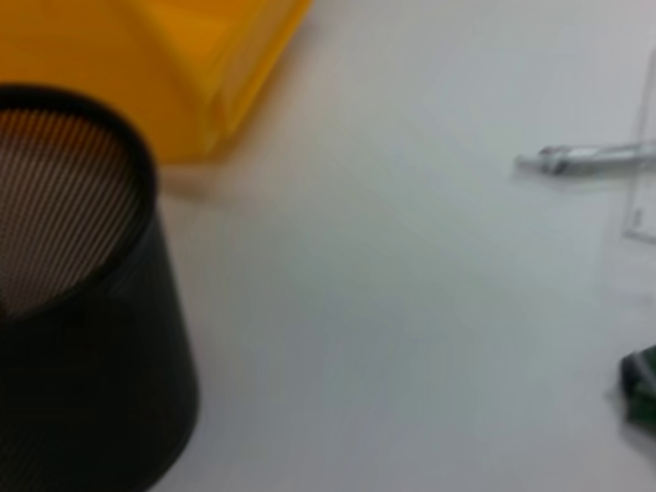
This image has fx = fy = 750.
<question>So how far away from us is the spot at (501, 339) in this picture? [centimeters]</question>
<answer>27.6 cm</answer>
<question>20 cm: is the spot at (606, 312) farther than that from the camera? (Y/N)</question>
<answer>Y</answer>
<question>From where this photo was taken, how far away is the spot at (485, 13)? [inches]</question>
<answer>16.3 in</answer>
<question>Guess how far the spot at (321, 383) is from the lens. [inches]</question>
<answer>10.3 in</answer>
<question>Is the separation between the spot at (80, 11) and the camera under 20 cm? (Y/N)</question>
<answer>N</answer>
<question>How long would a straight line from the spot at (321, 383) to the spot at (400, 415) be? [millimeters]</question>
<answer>29 mm</answer>
